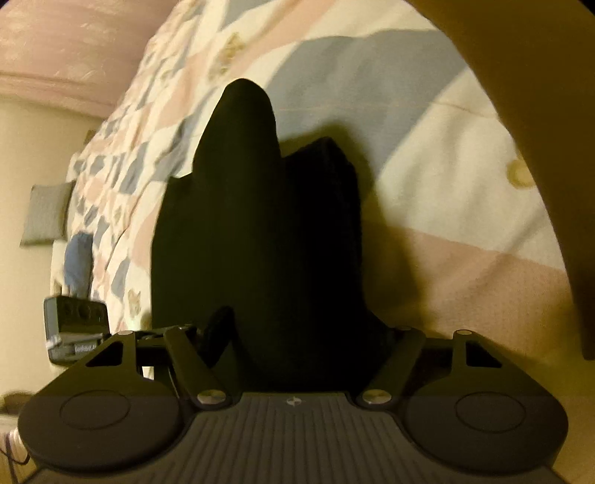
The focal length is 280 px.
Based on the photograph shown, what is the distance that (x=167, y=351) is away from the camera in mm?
78

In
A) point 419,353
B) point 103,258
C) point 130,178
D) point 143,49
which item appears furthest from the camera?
point 143,49

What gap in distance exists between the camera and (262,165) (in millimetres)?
110

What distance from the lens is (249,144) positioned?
0.375ft

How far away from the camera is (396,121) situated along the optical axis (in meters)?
0.123

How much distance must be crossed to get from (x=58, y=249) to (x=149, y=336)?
1759mm

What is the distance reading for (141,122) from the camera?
1.874 feet

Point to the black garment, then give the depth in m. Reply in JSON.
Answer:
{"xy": [260, 231], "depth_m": 0.104}

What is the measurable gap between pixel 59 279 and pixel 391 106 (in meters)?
1.370

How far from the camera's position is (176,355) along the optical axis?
74 millimetres

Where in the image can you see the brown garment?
(539, 112)

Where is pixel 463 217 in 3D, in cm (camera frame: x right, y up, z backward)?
(7.0, 1.6, -10.1)

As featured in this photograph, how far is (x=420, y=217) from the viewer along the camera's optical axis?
0.378ft

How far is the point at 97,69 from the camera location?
1261 mm

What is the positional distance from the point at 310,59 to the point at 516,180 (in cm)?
15.5

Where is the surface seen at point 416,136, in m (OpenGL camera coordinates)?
(0.057, 0.057, -0.116)

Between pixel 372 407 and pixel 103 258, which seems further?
pixel 103 258

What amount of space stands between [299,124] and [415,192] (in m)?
0.090

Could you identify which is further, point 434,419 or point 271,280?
point 271,280
